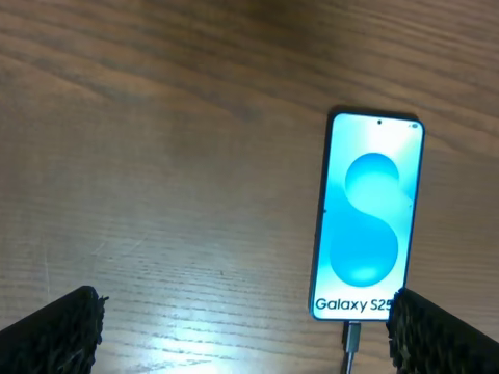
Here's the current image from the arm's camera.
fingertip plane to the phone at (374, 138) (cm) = 17
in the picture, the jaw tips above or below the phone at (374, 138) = below
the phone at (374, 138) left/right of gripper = right
